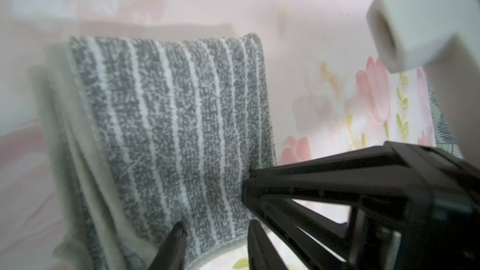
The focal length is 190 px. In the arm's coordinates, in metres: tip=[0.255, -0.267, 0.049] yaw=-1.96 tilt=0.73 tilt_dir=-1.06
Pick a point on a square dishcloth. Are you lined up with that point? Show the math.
Square dishcloth: at (172, 134)
Where the gripper would land if lowered vertically: (198, 214)
Gap right in the image ≈ -0.020 m
Gap up in the image ≈ 0.045 m
Image right, in the arm's axes = (cos(yaw), sin(yaw)) = (cos(-1.96), sin(-1.96)) = (-0.379, -0.925)
Image up, in the arm's axes = (-sin(yaw), cos(yaw)) = (0.925, -0.379)
Move = gap right × image right + gap up × image up = -0.020 × (-0.379, -0.925) + 0.045 × (0.925, -0.379) = (0.049, 0.001) m
New position = tip + move = (0.255, -0.267) + (0.049, 0.001) = (0.304, -0.266) m
Distance to move = √(0.049² + 0.001²) = 0.049 m
Lined up (within 0.02 m)? 0.049 ≥ 0.02, so no
